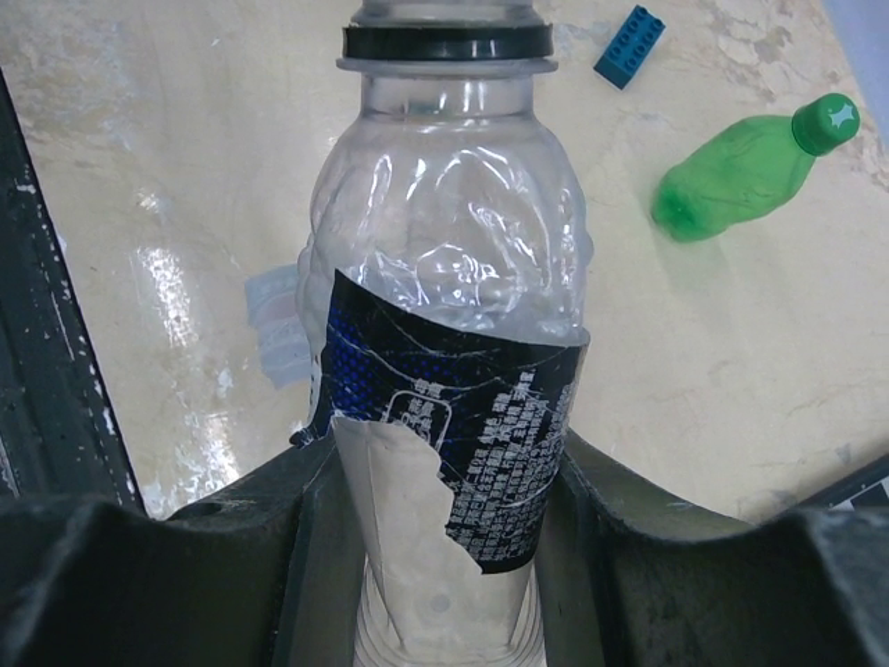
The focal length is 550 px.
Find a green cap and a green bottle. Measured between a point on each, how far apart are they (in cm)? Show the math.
Green cap: pixel (825, 124), depth ≈ 30.8 cm
Green bottle: pixel (754, 166), depth ≈ 35.1 cm
Gap across the image ≈ 2.0 cm
Depth gap = 35.1 − 30.8 = 4.3 cm
Straight-line distance = √(gap across the image² + depth gap²) = √(2.0² + 4.3²) = 4.7 cm
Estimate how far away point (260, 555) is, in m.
0.057
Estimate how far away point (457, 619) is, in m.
0.096
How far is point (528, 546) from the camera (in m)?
0.096
